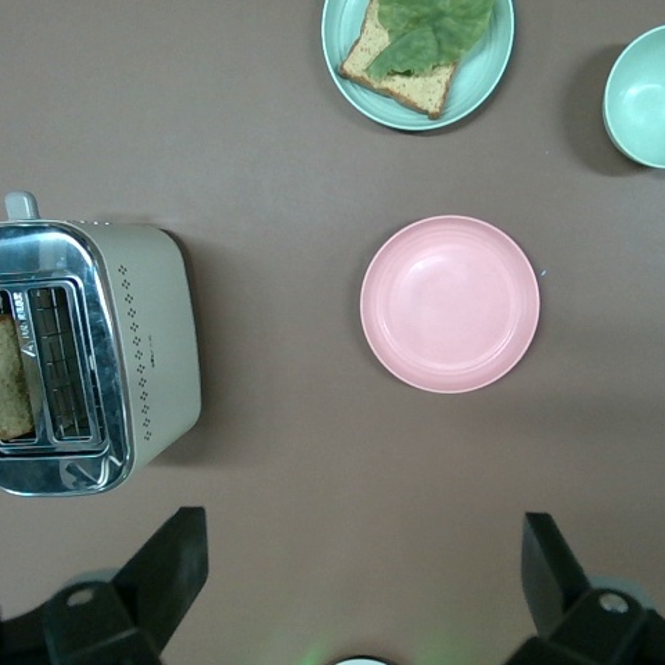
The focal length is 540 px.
distance camera the pink plate at (x=448, y=291)
[a] 133.7 centimeters
[b] 61.7 centimeters
[b]
Work out how far the light blue plate at (x=482, y=68) is from the camera's viewpoint.
[a] 56.5 centimeters
[b] 30.6 centimeters
[a]
What distance separates the light blue plate at (x=482, y=68) from the pink plate at (x=448, y=291)?
[a] 24.0 centimeters
[b] 12.0 centimeters
[c] 3.0 centimeters
[d] 6.0 centimeters
[a]
Check whether the width of the pink plate at (x=448, y=291) is under 31 centimeters.
[a] No
[b] Yes
[b]
